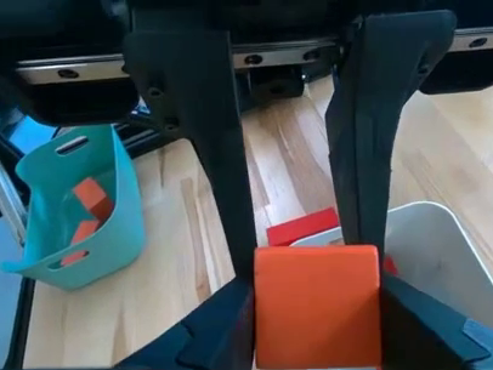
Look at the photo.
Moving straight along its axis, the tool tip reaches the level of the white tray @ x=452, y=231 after 17.8 cm.
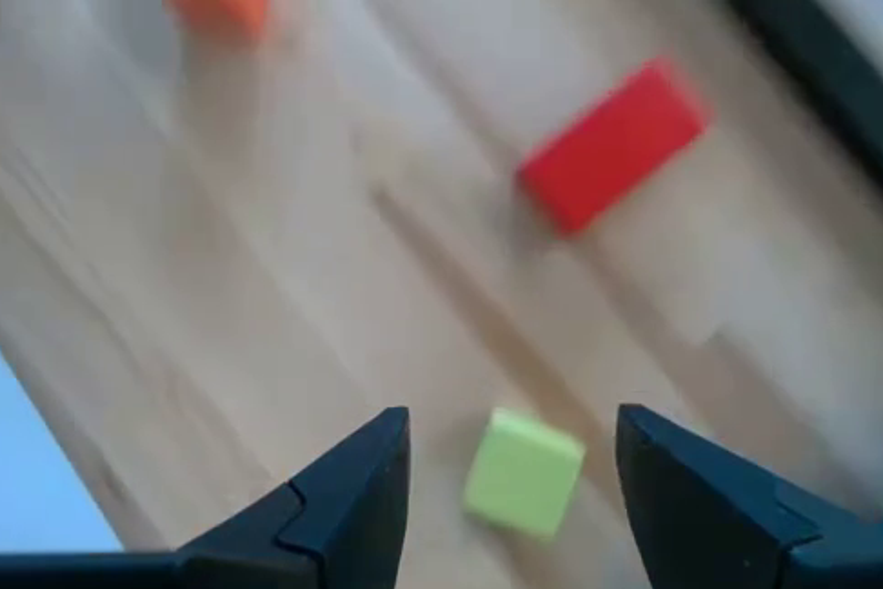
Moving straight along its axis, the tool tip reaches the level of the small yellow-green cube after 6.1 cm.
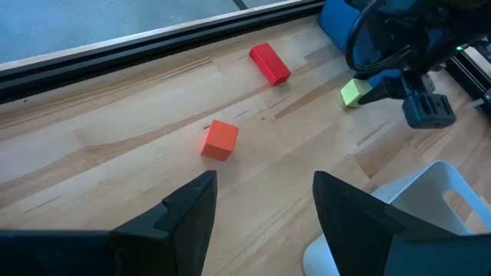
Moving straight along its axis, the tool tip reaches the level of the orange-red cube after 14.4 cm.
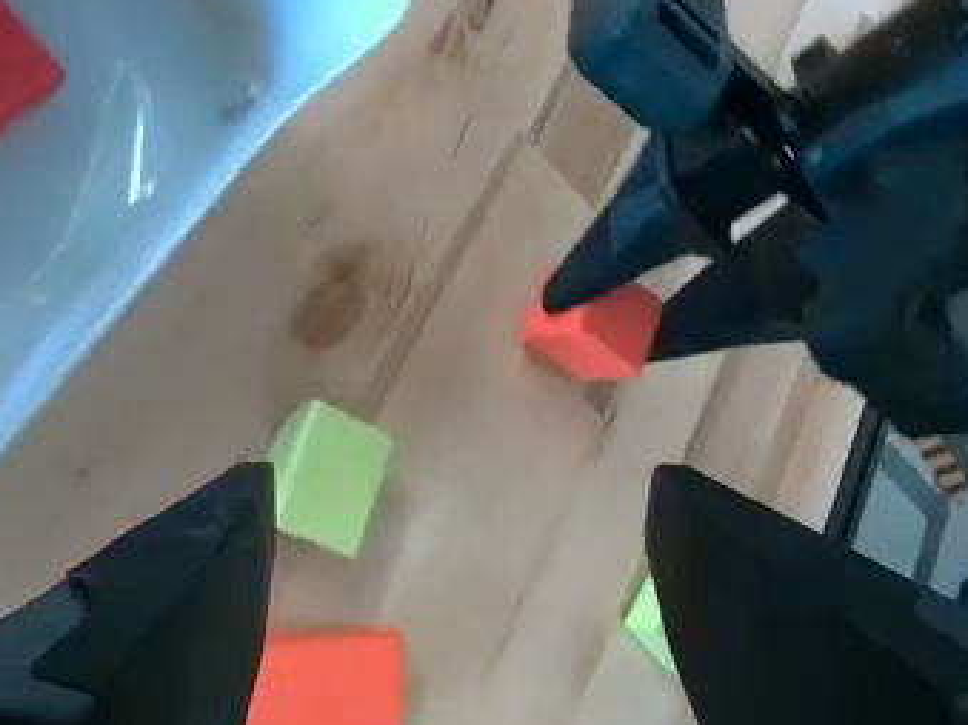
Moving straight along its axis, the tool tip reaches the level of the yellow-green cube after 13.2 cm.
